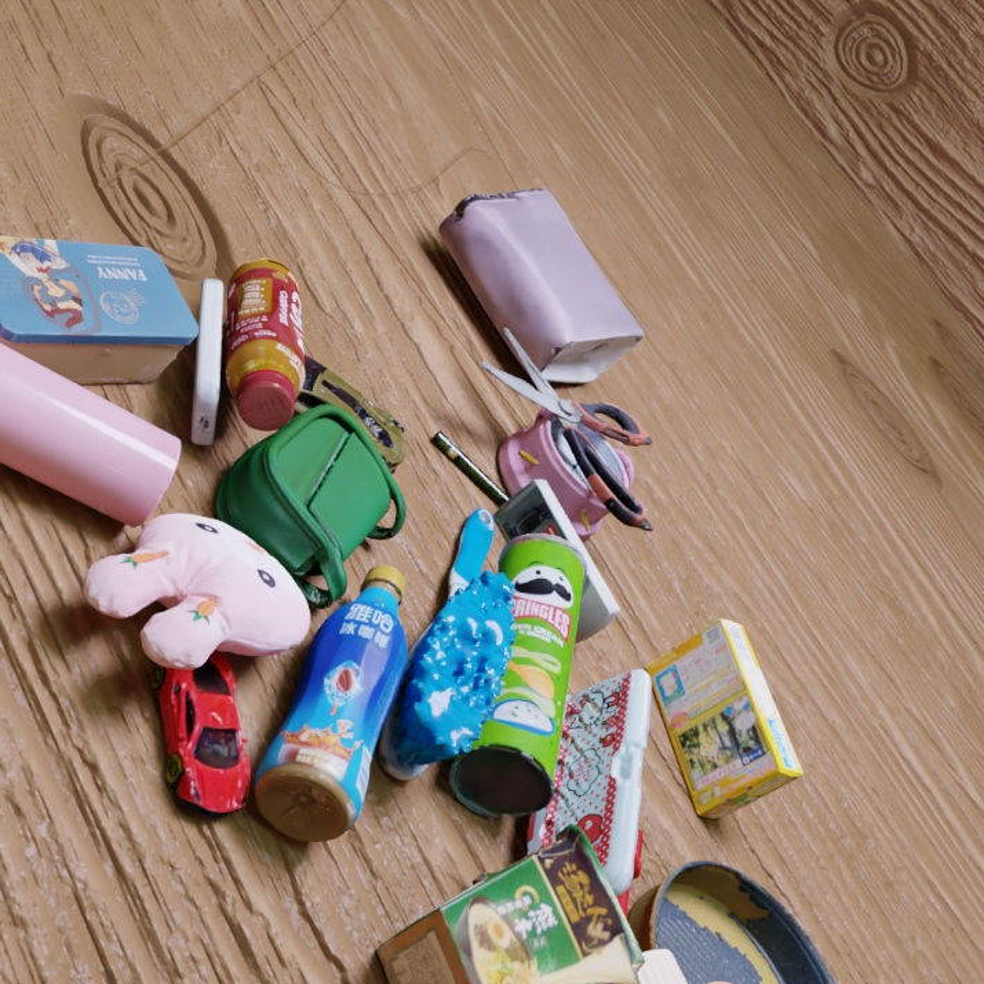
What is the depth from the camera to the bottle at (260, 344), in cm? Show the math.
Edge pixels: (265, 258), (265, 431)
Real span across the line of sight: about 12.7 cm
Span in the image = 431 - 258 = 173 px
Focal length: about 1260 px
Depth = focal length * real span / span in the image = 1260 * 12.7 / 173 = 92.5 cm
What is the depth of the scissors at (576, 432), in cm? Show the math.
Edge pixels: (502, 329), (650, 529)
Real span across the line of sight: about 22.1 cm
Span in the image = sqrt((650 - 502)^2 + (529 - 329)^2) = 249 px
Depth = focal length * real span / span in the image = 1260 * 22.1 / 249 = 111.8 cm
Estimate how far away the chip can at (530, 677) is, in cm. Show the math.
Edge pixels: (541, 534), (494, 816)
Real span across the line of sight: about 20.9 cm
Span in the image = sqrt((541 - 494)^2 + (816 - 534)^2) = 286 px
Depth = focal length * real span / span in the image = 1260 * 20.9 / 286 = 92.1 cm
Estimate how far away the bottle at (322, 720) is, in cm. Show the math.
Edge pixels: (379, 565), (296, 841)
Real span across the line of sight: about 18.5 cm
Span in the image = sqrt((379 - 296)^2 + (841 - 565)^2) = 288 px
Depth = focal length * real span / span in the image = 1260 * 18.5 / 288 = 80.9 cm
